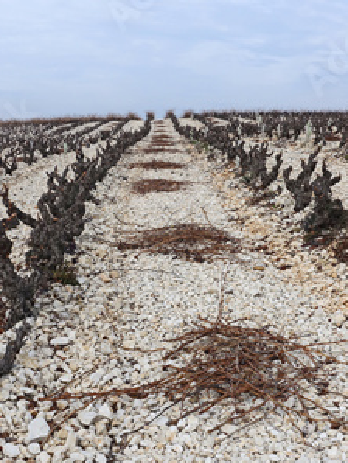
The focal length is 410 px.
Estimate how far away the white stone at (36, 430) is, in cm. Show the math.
Endpoints: (38, 415), (38, 442)
True span ≈ 24.9 cm
Span in pixels = 442 − 415 = 27 px
Distance = focal length × true span / span in pixels = 410 × 24.9 / 27 = 378.1 cm
